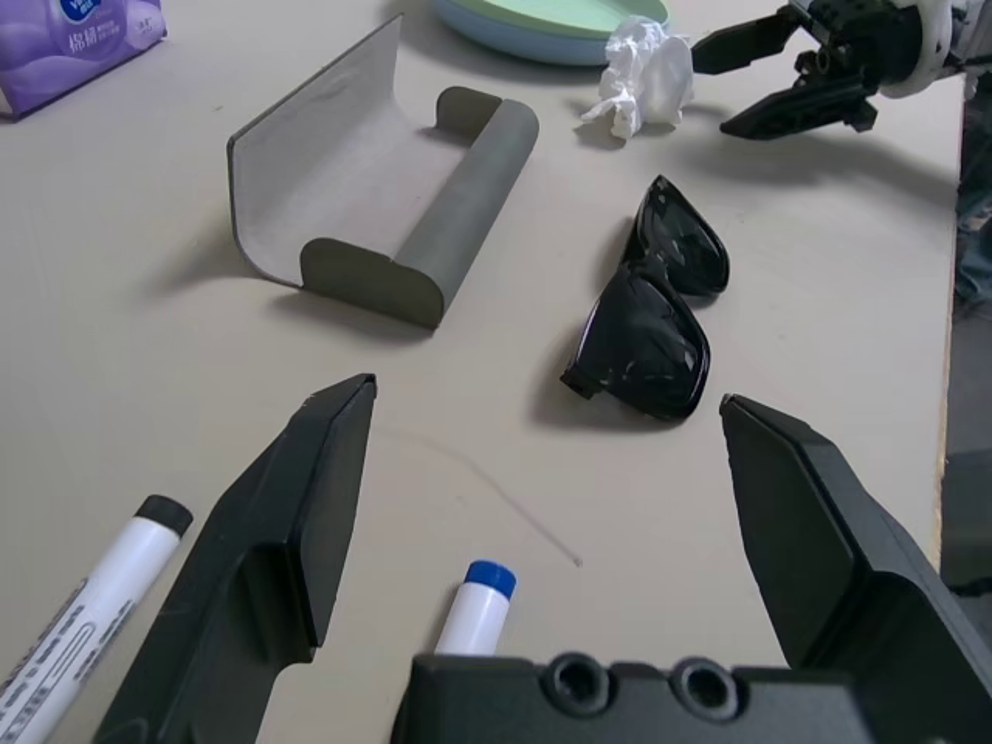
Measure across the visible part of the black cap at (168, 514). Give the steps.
Physical size ≈ 1.3 cm
Opposite edges: (144, 502), (190, 525)
Size in the image = √((190 - 144)² + (525 - 502)²) = 51 px
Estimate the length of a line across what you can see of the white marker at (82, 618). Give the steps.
Physical size ≈ 1.4 cm
Opposite edges: (63, 605), (113, 639)
Size in the image = √((113 - 63)² + (639 - 605)²) = 60 px
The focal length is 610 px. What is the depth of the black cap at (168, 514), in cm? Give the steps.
Distance from the camera = focal length × physical size / size in the image = 610 × 1.3 / 51 = 15.5 cm
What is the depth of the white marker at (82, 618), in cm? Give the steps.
Distance from the camera = focal length × physical size / size in the image = 610 × 1.4 / 60 = 14.2 cm
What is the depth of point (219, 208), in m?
0.266
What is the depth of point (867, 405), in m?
0.251
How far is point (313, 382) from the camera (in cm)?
21.3
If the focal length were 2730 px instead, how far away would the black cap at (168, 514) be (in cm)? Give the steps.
Distance from the camera = focal length × physical size / size in the image = 2730 × 1.3 / 51 = 69.6 cm
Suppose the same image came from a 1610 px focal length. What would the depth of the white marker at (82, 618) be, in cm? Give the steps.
Distance from the camera = focal length × physical size / size in the image = 1610 × 1.4 / 60 = 37.6 cm
